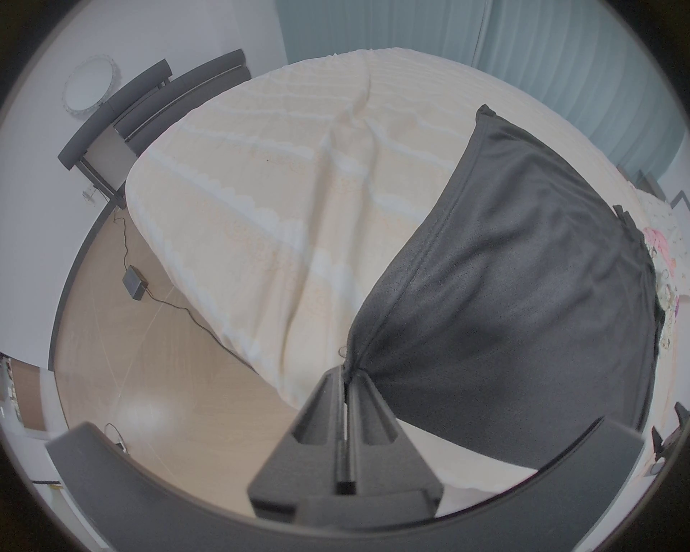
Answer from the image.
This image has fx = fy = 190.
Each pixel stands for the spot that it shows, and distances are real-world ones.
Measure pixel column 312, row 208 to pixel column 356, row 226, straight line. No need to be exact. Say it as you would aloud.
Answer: Three centimetres
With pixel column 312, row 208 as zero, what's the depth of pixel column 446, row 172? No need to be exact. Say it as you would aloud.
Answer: Two centimetres
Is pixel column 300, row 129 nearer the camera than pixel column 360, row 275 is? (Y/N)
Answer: N
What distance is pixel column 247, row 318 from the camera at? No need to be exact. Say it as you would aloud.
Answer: Ten centimetres
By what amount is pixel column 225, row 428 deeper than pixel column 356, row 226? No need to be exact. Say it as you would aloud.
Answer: Thirty centimetres
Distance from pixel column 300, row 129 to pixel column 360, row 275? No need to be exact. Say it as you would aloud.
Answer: Nineteen centimetres
